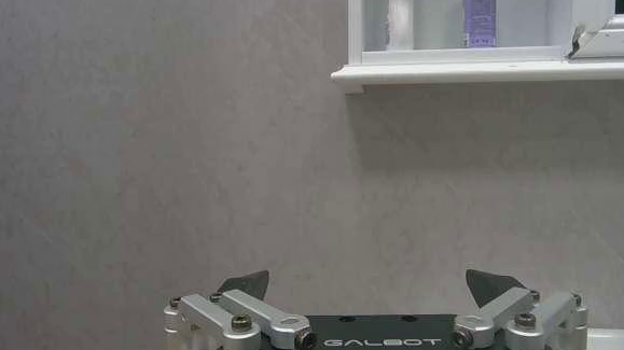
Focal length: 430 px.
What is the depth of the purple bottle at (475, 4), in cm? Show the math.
Real span ≈ 4.0 cm
Edges: (463, 4), (495, 4)
Span in the image = 495 - 463 = 32 px
Depth = focal length * real span / span in the image = 430 * 4.0 / 32 = 53.8 cm
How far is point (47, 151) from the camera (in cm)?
73.0
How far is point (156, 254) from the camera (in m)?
0.723
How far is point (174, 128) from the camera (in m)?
0.699
